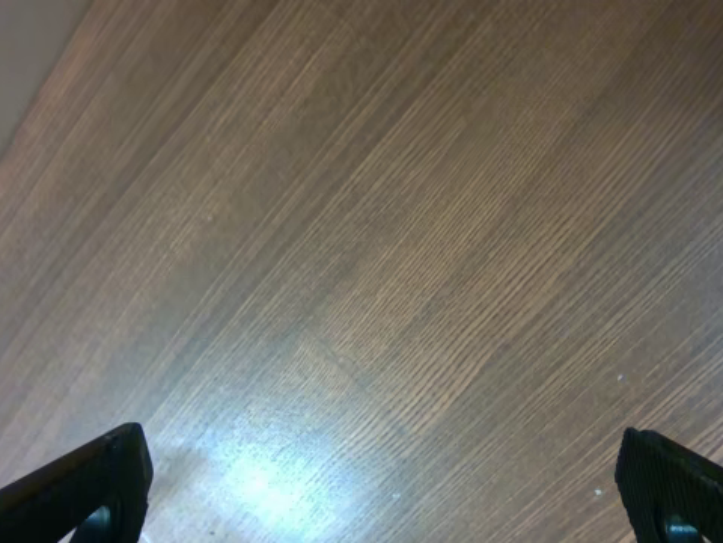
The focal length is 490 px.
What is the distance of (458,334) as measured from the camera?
11.58 inches

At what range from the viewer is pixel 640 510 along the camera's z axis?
8.5 centimetres

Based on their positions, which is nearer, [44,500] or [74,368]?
[44,500]

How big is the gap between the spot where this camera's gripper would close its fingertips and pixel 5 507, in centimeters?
6.0

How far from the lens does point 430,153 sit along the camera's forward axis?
0.298 m

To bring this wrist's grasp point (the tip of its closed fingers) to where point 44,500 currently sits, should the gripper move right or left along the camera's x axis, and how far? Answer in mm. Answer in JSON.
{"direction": "left", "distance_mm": 49}

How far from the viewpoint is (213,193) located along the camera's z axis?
34.8 centimetres

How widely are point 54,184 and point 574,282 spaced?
38.6 cm

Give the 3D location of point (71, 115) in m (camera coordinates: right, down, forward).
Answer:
(-0.221, -0.119, 0.387)

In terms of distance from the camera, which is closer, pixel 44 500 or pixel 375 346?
pixel 44 500

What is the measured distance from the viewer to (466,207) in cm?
29.2

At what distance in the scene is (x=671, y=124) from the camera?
0.255m

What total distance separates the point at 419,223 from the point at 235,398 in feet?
0.574

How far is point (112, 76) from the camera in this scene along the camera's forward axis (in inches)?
14.72

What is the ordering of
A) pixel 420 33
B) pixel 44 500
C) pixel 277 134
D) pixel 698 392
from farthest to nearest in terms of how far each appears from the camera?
pixel 277 134 > pixel 420 33 > pixel 698 392 > pixel 44 500

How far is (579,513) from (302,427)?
178mm

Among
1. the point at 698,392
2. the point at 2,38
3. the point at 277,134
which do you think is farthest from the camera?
the point at 2,38

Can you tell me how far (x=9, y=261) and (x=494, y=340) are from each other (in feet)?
1.258

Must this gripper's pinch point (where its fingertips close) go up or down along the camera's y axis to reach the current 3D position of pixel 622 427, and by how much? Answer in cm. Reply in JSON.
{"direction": "down", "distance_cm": 5.4}

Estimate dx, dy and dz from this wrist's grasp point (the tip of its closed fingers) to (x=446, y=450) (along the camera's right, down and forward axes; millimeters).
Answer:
(46, 75, 203)

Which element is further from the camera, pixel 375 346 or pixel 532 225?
pixel 375 346

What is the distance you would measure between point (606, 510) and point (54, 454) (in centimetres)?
39.9

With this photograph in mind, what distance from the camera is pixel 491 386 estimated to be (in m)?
0.288

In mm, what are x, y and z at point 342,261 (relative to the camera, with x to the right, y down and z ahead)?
(-11, -6, 318)

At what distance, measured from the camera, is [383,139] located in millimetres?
308

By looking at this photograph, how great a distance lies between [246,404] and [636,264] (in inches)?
10.36

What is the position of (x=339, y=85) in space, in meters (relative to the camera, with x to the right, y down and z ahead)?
(-0.014, -0.120, 0.317)
